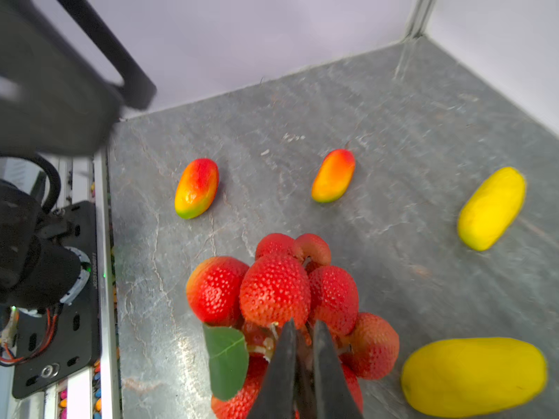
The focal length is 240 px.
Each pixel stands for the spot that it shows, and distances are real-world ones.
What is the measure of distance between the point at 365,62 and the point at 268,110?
250 millimetres

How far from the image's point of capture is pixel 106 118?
0.056 m

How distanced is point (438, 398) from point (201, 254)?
28.0 centimetres

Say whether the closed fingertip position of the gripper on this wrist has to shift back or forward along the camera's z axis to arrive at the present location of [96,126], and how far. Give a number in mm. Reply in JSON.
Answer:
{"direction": "back", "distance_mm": 40}

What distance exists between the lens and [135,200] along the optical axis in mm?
359

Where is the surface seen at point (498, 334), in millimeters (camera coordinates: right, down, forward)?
(241, 129, 239)

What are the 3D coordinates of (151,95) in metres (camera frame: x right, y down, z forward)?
(-0.073, -0.062, 0.141)

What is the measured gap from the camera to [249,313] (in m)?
0.113

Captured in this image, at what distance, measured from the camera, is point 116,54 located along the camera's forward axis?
0.421 ft

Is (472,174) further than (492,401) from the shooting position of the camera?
Yes

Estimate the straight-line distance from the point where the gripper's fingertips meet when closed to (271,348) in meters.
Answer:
0.021

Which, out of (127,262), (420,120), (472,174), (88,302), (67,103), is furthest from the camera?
(420,120)

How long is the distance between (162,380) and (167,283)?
0.300 ft

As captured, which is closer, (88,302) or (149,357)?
(149,357)

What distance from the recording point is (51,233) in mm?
321

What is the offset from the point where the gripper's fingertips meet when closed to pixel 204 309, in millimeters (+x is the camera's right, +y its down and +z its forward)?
(-47, 2, 34)

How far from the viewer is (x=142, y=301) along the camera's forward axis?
29.0 cm

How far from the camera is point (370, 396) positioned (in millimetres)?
230

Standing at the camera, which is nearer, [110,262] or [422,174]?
[110,262]

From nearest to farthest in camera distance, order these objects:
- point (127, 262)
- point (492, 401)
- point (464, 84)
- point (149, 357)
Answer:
point (492, 401) < point (149, 357) < point (127, 262) < point (464, 84)

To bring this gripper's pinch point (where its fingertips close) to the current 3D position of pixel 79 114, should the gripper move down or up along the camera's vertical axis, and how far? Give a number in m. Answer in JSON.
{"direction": "up", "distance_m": 0.066}

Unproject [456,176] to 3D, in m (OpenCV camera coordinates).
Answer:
(0.274, -0.048, 0.336)

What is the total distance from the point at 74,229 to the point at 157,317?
0.538 ft

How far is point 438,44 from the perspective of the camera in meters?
0.503

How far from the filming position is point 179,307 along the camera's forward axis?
284 millimetres

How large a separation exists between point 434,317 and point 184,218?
0.325 m

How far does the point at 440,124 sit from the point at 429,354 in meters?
0.354
